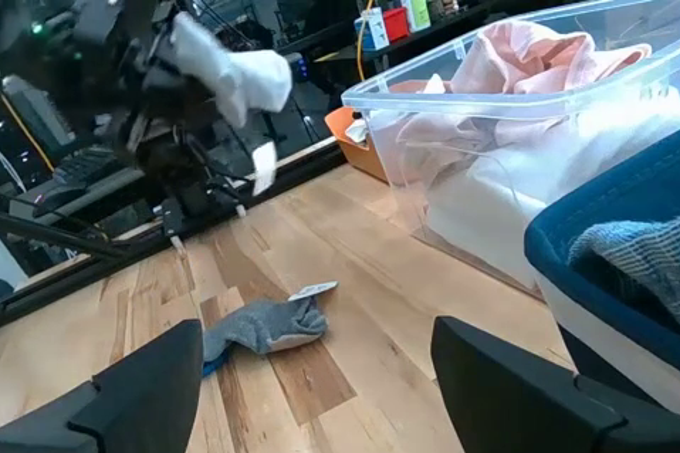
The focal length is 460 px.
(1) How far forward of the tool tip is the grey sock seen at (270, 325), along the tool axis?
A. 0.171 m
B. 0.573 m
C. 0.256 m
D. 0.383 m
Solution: C.
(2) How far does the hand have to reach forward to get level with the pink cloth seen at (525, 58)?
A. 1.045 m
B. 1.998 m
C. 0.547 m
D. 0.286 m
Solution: D.
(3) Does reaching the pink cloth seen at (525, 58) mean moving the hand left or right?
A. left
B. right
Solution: B.
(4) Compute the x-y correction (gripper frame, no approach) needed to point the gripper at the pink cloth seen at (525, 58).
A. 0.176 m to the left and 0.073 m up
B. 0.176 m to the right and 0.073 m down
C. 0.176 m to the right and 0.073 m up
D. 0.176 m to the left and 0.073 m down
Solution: C.
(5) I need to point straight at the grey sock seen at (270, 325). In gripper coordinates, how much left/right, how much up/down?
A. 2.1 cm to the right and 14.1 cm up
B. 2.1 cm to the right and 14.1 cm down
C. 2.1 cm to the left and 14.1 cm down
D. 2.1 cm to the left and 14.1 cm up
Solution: C.
